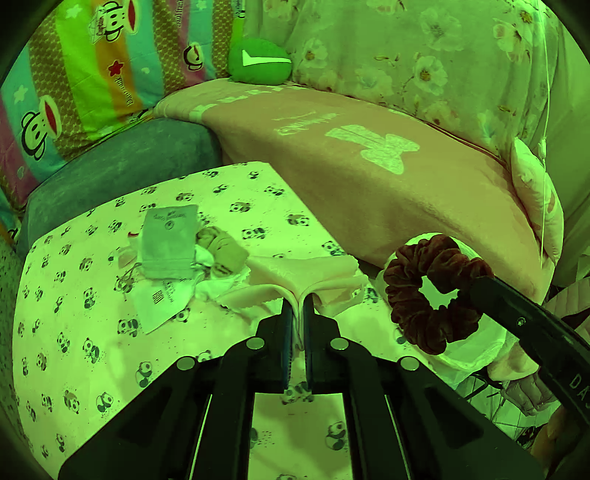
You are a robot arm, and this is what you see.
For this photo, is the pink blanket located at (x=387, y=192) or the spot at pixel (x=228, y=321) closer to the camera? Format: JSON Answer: {"result": "spot at pixel (x=228, y=321)"}
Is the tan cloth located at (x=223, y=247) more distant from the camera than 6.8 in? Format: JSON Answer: {"result": true}
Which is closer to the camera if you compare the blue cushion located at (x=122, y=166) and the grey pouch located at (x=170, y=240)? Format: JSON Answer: {"result": "grey pouch"}
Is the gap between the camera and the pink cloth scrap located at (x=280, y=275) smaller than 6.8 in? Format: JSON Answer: {"result": true}
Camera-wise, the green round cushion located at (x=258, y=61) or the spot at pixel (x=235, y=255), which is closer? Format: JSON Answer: {"result": "spot at pixel (x=235, y=255)"}
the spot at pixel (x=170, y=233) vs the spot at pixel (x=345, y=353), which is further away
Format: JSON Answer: {"result": "spot at pixel (x=170, y=233)"}
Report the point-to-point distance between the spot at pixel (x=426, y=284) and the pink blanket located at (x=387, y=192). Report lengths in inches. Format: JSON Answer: {"result_in": 9.4}
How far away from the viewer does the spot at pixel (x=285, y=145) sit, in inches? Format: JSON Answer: {"result_in": 19.9}
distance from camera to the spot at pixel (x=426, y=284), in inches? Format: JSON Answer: {"result_in": 9.8}
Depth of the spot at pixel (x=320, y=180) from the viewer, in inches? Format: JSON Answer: {"result_in": 19.9}
